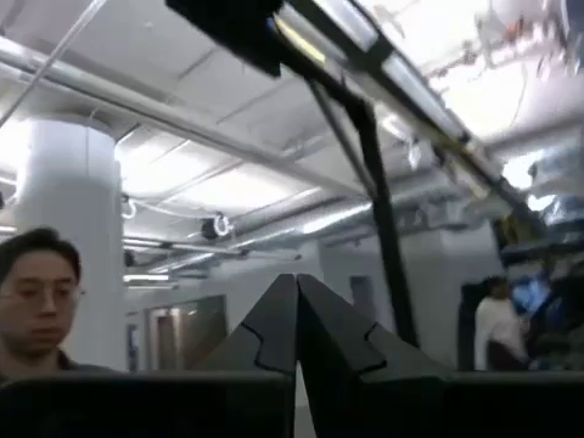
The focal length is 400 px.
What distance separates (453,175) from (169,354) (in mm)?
4217

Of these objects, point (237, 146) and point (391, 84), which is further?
point (237, 146)

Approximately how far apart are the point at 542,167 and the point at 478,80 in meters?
2.19

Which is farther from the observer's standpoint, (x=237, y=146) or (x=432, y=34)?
(x=237, y=146)

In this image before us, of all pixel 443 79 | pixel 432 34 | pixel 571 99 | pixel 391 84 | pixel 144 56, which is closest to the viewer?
pixel 391 84

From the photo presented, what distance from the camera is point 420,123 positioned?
202.8cm

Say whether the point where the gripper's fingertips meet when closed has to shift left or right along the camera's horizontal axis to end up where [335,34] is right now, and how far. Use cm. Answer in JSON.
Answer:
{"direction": "right", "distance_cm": 14.2}

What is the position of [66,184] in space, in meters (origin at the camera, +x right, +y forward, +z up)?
(-1.495, 2.481, 0.230)

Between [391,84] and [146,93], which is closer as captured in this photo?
[391,84]

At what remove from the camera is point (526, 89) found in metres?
3.31

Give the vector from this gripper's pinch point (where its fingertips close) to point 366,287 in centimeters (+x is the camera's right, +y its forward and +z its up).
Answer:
(98.6, 522.7, -90.2)

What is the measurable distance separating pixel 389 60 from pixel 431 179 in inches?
142.84

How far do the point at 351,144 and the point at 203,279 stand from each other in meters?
4.89

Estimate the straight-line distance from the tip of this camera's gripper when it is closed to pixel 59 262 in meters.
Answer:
0.81

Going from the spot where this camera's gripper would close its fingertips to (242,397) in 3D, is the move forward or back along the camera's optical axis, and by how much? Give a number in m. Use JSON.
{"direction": "back", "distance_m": 0.075}

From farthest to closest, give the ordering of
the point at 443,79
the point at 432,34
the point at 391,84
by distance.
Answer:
1. the point at 443,79
2. the point at 432,34
3. the point at 391,84

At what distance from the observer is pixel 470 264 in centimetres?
490.0

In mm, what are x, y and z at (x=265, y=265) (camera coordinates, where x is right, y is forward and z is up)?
(-378, 5491, -656)

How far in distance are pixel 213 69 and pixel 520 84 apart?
94.72 inches

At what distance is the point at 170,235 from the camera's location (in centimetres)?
476.5

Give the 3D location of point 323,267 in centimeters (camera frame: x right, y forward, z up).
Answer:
(41.3, 545.1, -66.2)

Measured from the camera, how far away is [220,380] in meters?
0.03

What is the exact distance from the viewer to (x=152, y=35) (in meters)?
2.13

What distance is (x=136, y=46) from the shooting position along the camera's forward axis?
7.161 feet

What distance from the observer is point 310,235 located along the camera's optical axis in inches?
211.67

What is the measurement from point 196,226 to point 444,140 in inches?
138.52

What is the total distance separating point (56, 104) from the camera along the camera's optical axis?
247.1 cm
